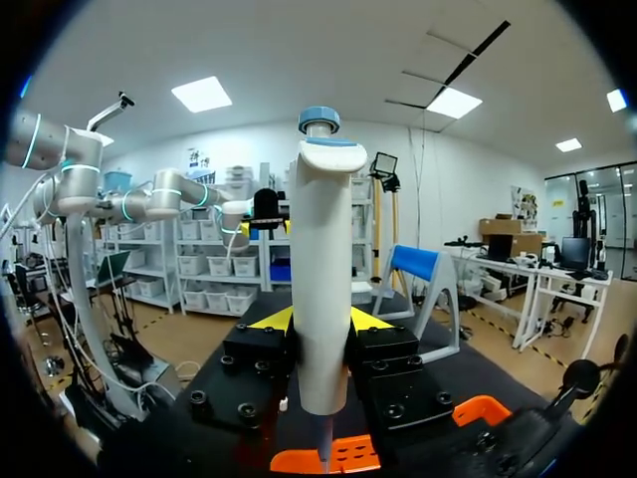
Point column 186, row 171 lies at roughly 103 in from the camera.
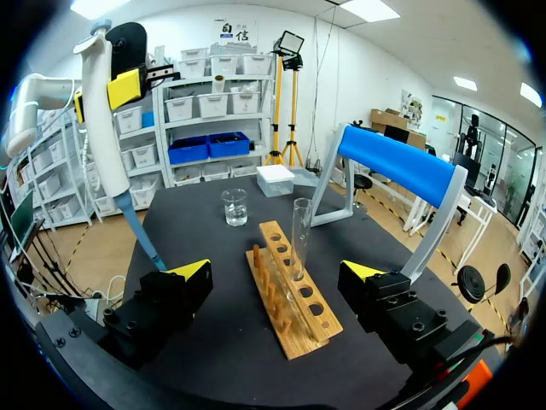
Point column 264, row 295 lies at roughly 11 in from the camera.
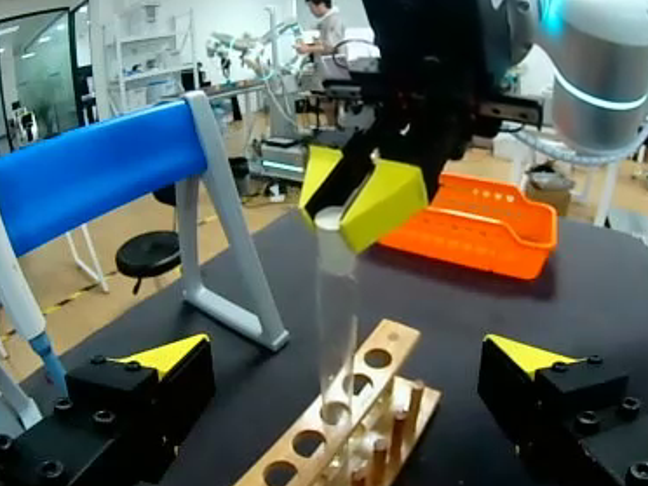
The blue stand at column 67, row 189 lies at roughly 9 in from the camera.
